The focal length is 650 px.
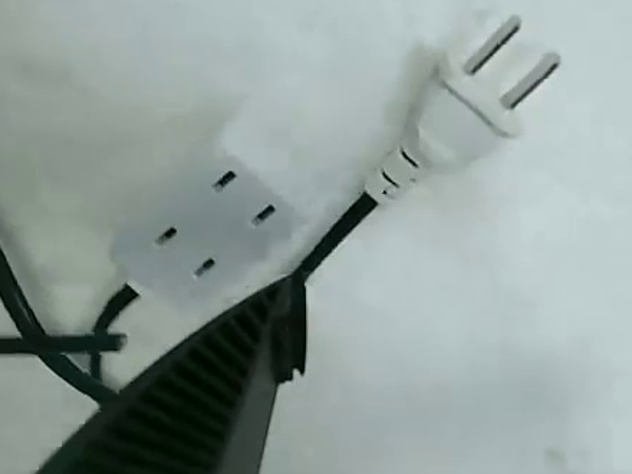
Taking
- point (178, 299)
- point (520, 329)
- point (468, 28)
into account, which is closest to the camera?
point (468, 28)

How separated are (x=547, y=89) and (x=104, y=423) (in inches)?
4.55

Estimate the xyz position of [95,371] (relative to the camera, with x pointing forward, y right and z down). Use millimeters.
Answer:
(200, -66, 40)

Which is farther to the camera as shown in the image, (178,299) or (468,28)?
(178,299)

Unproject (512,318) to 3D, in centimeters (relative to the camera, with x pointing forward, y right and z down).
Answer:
(18.4, 5.5, 2.3)

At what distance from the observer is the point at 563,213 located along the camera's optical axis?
16.5 centimetres

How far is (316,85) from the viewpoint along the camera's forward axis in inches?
5.93

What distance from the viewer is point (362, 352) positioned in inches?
7.64

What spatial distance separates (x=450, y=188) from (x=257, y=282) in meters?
0.059

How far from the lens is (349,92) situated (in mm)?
151

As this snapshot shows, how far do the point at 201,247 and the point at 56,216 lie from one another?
0.048 meters

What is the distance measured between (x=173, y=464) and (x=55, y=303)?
0.119 metres

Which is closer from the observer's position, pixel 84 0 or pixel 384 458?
pixel 84 0

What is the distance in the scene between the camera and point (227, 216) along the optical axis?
0.148m

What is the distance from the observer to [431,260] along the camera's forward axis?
0.175m

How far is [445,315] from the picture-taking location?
184 mm

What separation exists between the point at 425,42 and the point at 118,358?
13.0 centimetres

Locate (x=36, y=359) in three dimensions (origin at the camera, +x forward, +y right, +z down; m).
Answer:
(0.203, -0.085, 0.037)

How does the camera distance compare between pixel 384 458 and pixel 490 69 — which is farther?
pixel 384 458

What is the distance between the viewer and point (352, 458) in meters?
0.219

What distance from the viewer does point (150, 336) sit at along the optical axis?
0.196 metres

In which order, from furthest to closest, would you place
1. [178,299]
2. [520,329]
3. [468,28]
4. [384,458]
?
[384,458]
[520,329]
[178,299]
[468,28]

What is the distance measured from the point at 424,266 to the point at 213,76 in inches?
2.92
